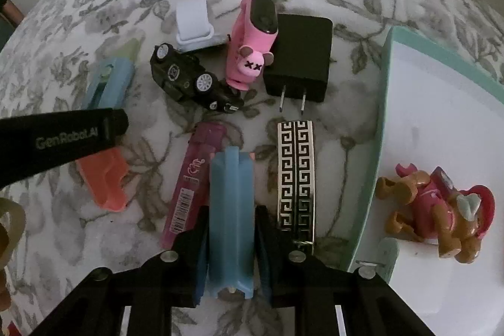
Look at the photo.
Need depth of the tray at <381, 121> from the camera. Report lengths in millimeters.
Looks like 98 mm.
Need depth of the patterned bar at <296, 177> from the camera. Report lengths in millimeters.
Looks like 115 mm.
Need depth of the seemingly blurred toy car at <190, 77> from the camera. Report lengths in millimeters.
Looks like 127 mm.
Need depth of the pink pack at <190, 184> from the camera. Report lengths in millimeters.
Looks like 128 mm.
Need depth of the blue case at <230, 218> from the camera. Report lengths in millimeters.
Looks like 95 mm.
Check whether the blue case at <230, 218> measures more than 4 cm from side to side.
no
